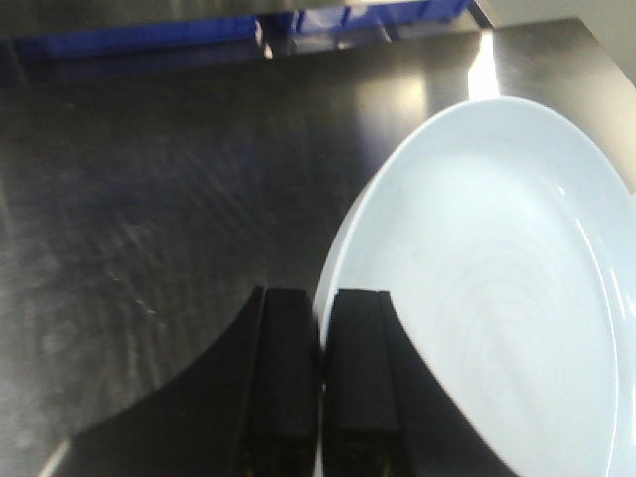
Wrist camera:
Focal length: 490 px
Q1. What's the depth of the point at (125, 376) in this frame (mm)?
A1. 250 millimetres

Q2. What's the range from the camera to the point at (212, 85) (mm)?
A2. 357 millimetres

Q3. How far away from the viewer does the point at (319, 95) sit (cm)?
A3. 37.7 centimetres

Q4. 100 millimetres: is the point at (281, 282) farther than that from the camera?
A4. Yep

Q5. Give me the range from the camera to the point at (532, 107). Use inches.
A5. 6.6 inches

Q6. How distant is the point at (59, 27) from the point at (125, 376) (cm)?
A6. 26.7 centimetres

